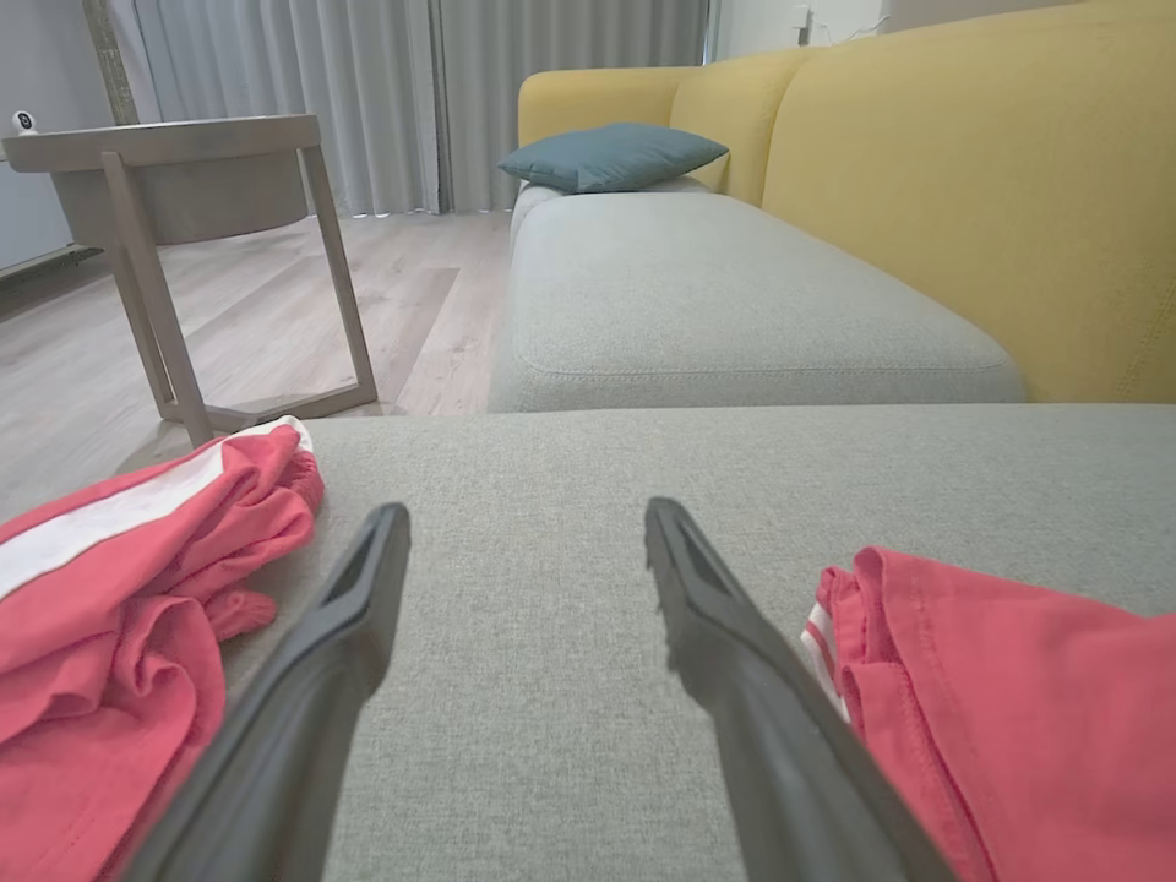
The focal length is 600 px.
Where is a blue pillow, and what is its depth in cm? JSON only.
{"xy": [611, 154], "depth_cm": 156.1}
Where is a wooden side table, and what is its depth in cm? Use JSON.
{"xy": [170, 183], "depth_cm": 81.3}
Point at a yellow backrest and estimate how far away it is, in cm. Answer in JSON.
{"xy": [1062, 183], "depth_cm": 59.8}
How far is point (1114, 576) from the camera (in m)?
0.258
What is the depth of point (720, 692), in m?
0.076
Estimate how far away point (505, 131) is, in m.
3.369
